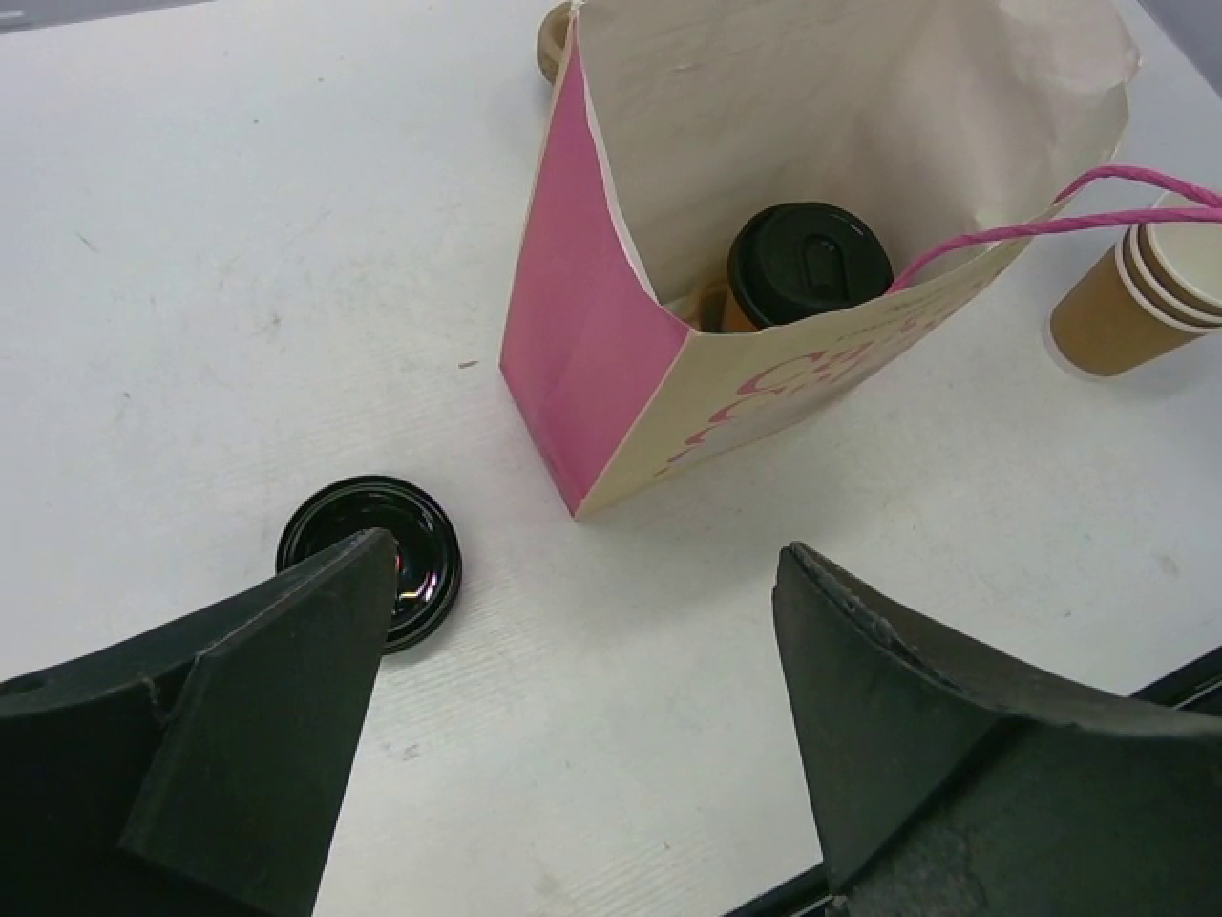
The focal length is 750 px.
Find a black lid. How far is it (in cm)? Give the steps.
Position in the image: (804, 258)
Endpoints: (730, 277), (879, 240)
Apparent size = sqrt((879 - 730)^2 + (277 - 240)^2) = 154 px
Real size: about 8.2 cm
Depth = focal length * real size / apparent size = 750 * 8.2 / 154 = 39.9 cm
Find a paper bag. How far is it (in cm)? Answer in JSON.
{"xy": [940, 119], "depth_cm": 34.1}
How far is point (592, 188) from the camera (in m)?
0.221
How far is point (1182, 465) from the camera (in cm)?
51.4
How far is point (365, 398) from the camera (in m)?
0.461
